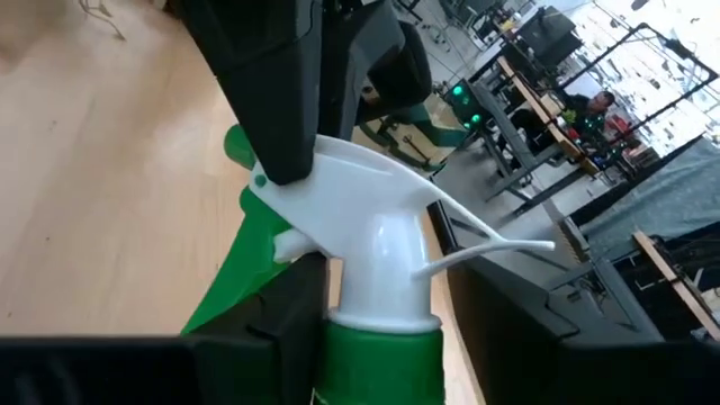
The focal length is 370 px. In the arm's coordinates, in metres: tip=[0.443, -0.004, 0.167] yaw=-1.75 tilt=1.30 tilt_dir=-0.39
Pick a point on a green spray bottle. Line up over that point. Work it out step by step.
Green spray bottle: pixel (345, 214)
Going straight down, the gripper lands at: (394, 262)
Offset right in the picture ≈ -0.021 m
Offset up in the picture ≈ 0.004 m
Picture right, in the arm's axes = (cos(yaw), sin(yaw)) = (cos(-1.75), sin(-1.75)) = (-0.178, -0.984)
Picture up, in the arm's axes = (-sin(yaw), cos(yaw)) = (0.984, -0.178)
Move = offset right · picture right + offset up · picture up = -0.021 · (-0.178, -0.984) + 0.004 · (0.984, -0.178) = (0.008, 0.020) m
Target = tip + move = (0.443, -0.004) + (0.008, 0.020) = (0.451, 0.016) m
Length of the move = √(0.008² + 0.020²) = 0.022 m
Lined up already (within 0.02 m)? 0.022 ≥ 0.02, so no
